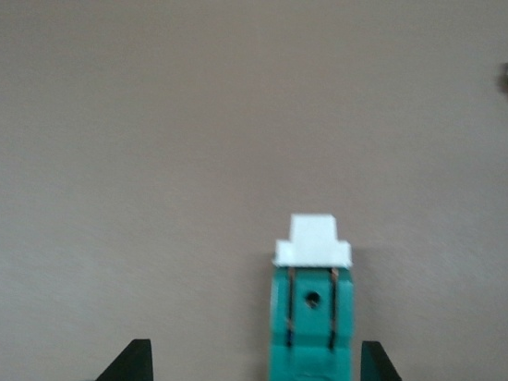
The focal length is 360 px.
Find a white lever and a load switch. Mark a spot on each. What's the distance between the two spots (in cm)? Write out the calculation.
White lever: at (313, 243), depth ≈ 18.7 cm
Load switch: at (311, 371), depth ≈ 18.3 cm
Offset in the image plane ≈ 6.5 cm
Depth offset = 18.7 − 18.3 = 0.4 cm
Distance = √(offset in the image plane² + depth offset²) = √(6.5² + 0.4²) = 6.5 cm
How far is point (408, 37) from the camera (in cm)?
28.3
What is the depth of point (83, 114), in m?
0.27
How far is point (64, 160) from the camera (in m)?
0.26
